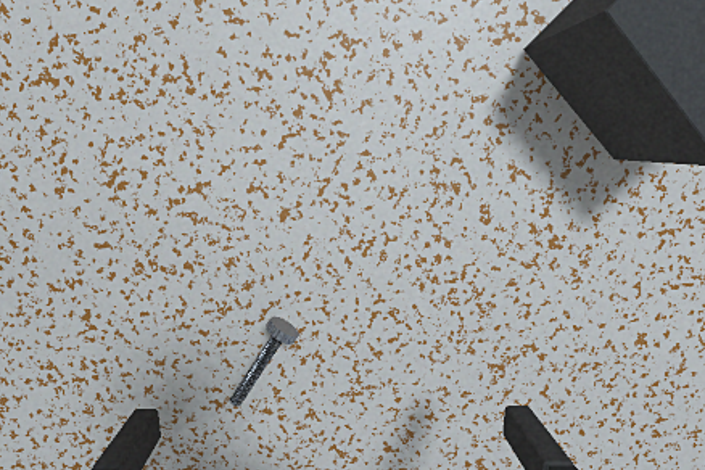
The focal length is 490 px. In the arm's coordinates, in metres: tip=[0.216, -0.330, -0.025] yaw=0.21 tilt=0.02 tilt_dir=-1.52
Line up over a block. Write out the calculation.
Block: pixel (702, 29)
Spot straight below the gripper: (330, 335)
Offset right in the picture ≈ 0.099 m
Offset up in the picture ≈ 0.111 m
Picture right, in the arm's axes = (cos(yaw), sin(yaw)) = (cos(0.21), sin(0.21)) = (0.978, 0.208)
Picture up, in the arm's axes = (-sin(yaw), cos(yaw)) = (-0.208, 0.978)
Move = offset right · picture right + offset up · picture up = 0.099 · (0.978, 0.208) + 0.111 · (-0.208, 0.978) = (0.074, 0.129) m
New position = tip + move = (0.216, -0.330) + (0.074, 0.129) = (0.290, -0.201) m
Distance to move = √(0.074² + 0.129²) = 0.149 m
Lined up before moving (within 0.02 m)? 0.149 ≥ 0.02, so no
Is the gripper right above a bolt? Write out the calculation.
Bolt: pixel (279, 335)
Spot straight below the gripper: (330, 335)
Offset right in the picture ≈ -0.021 m
Offset up in the picture ≈ 0.007 m
Picture right, in the arm's axes = (cos(yaw), sin(yaw)) = (cos(0.21), sin(0.21)) = (0.978, 0.208)
Picture up, in the arm's axes = (-sin(yaw), cos(yaw)) = (-0.208, 0.978)
Move = offset right · picture right + offset up · picture up = -0.021 · (0.978, 0.208) + 0.007 · (-0.208, 0.978) = (-0.022, 0.002) m
New position = tip + move = (0.216, -0.330) + (-0.022, 0.002) = (0.194, -0.328) m
Distance to move = √((-0.022)² + 0.002²) = 0.022 m
Lined up (within 0.02 m)? 0.022 ≥ 0.02, so no
